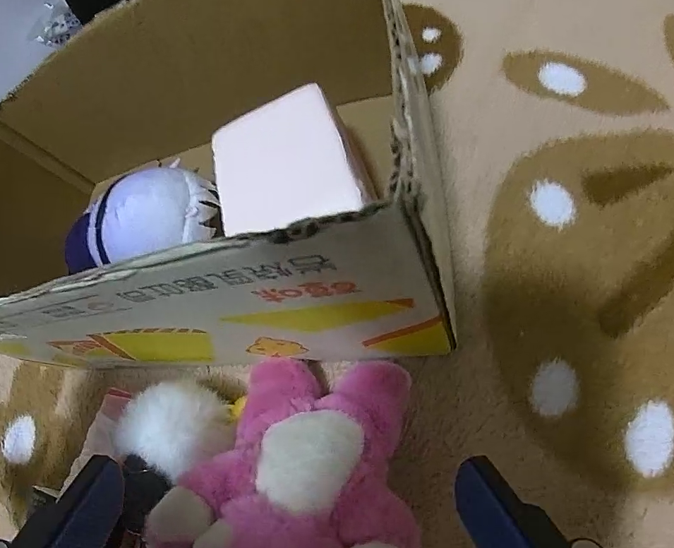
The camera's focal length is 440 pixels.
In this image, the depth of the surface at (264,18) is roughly 172 millimeters.
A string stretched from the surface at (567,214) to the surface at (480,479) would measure 125 millimeters.
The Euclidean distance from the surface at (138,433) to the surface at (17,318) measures 63 millimeters.
